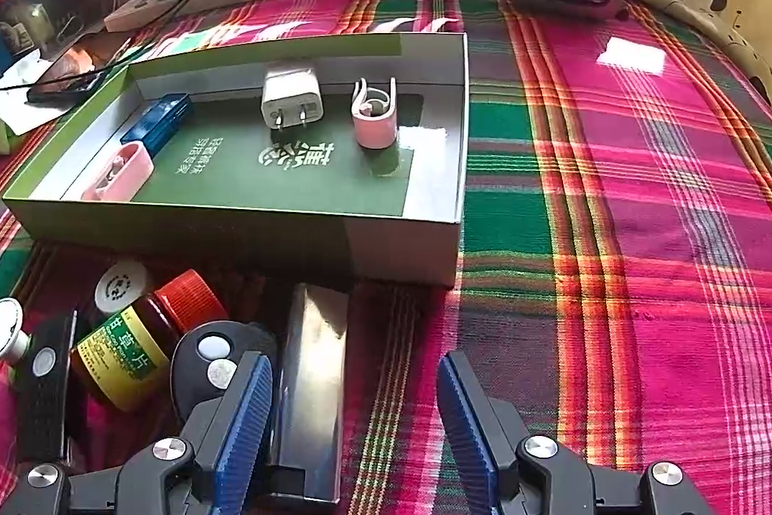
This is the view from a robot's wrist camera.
I'm curious, is the white charger narrower than 20 millimeters? Reply YES or NO.
Answer:
NO.
Taking the dark flat bar as reference, does the red cap @ x=190, y=301 lie to the right or left of it in the picture?
Answer:
Left.
How do I get the white charger @ x=290, y=98 to the location of the black key fob @ x=216, y=356? Answer in camera directions: left/right, up/down, forward/back.
Answer:
8 millimeters left, 115 millimeters down, 103 millimeters back.
Assuming the red cap @ x=190, y=301 stays put, should the white charger be carried down or up in the picture to reach it?
Answer:
Down.
Which is it in the photo: is the black key fob up or down from the shallow green box @ x=238, y=230?
Answer:
Down.
